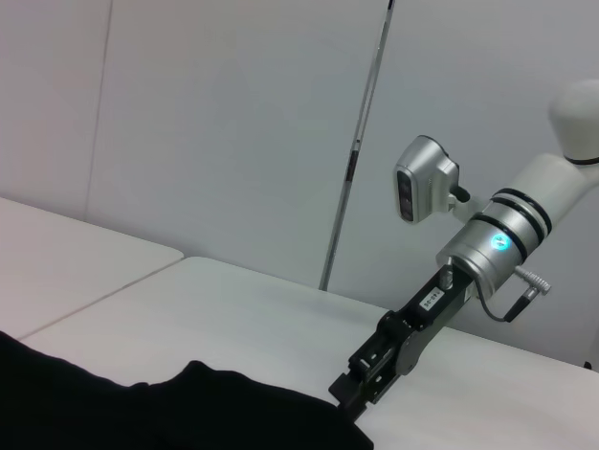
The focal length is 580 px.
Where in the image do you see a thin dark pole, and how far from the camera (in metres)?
[360,140], 0.769 metres

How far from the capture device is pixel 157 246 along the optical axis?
0.822 m

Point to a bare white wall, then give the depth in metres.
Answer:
[211,123], 0.802 metres

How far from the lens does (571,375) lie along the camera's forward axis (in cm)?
68.6

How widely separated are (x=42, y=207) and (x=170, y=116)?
0.250 meters

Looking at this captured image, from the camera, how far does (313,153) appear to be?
2.569 ft

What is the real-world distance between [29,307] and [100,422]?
20.5 cm

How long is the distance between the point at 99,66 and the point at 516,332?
671 mm

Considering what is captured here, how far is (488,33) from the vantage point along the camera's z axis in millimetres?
714

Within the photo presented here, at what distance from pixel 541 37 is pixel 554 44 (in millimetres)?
17

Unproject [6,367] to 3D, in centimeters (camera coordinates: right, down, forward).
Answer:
(-22.3, 10.8, 44.3)

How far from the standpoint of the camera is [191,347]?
1.809 feet

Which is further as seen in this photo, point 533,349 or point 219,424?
point 533,349

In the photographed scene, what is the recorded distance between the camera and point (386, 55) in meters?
0.741

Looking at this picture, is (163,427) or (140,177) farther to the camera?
(140,177)

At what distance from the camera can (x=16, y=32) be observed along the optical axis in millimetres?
829

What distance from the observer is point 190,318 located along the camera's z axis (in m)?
0.613

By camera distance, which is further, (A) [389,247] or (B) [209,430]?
(A) [389,247]

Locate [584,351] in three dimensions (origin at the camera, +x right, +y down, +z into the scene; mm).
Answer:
(366, 164, 763)
